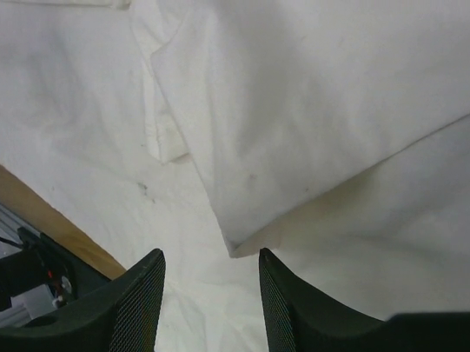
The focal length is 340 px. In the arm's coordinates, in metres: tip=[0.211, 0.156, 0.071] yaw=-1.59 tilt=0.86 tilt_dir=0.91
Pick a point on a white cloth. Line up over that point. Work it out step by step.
White cloth: pixel (404, 238)
Where the gripper would land: (284, 215)
Error right in the image ≈ 0.061 m
Error up in the image ≈ 0.007 m (measured parallel to the ground, though from here the point appears below the landing spot)
Image right, in the arm's axes = (cos(yaw), sin(yaw)) = (cos(-1.59), sin(-1.59)) = (-0.019, -1.000)
Image up, in the arm's axes = (-sin(yaw), cos(yaw)) = (1.000, -0.019)
Move = error right * image right + error up * image up = 0.061 * (-0.019, -1.000) + 0.007 * (1.000, -0.019) = (0.006, -0.061) m
Target = tip + move = (0.211, 0.156) + (0.006, -0.061) = (0.217, 0.095) m
Distance to move = sqrt(0.006^2 + (-0.061)^2) = 0.061 m
Lined up already (within 0.02 m)? 0.061 >= 0.02, so no
